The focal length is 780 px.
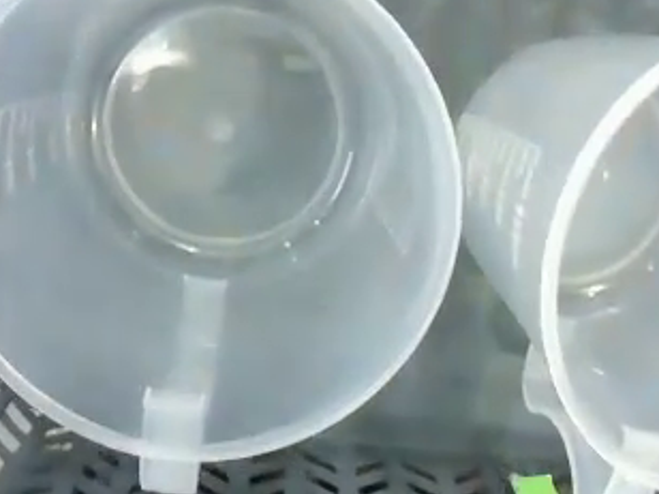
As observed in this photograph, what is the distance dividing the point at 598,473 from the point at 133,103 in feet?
0.545

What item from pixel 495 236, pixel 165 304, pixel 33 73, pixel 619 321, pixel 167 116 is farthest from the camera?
pixel 619 321

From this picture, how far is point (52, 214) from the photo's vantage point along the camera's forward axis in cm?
17.9

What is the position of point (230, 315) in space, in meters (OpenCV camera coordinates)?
(-0.027, 0.018, 0.208)

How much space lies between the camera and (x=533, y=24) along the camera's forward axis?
23.5cm

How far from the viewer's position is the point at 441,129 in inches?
5.10

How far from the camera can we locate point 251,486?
23.3cm

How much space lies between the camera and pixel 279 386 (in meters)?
0.160

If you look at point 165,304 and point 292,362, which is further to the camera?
point 165,304

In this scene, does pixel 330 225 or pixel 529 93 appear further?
pixel 330 225

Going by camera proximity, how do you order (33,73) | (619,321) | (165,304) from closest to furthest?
(33,73), (165,304), (619,321)

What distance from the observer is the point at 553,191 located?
13.9 cm

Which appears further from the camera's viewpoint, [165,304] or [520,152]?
[165,304]

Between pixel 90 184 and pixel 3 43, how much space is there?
92 millimetres

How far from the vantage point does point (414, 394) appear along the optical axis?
264 mm

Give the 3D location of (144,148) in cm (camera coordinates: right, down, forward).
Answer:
(-5.6, -3.1, 23.2)

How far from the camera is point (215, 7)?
22.3 cm

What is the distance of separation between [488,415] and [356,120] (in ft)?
0.374

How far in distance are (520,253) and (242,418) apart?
6.4 centimetres

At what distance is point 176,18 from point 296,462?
0.147 meters

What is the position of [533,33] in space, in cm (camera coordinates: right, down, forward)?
(6.6, -6.7, 23.5)

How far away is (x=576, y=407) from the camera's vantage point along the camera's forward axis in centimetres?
14.3

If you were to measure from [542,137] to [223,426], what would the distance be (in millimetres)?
87
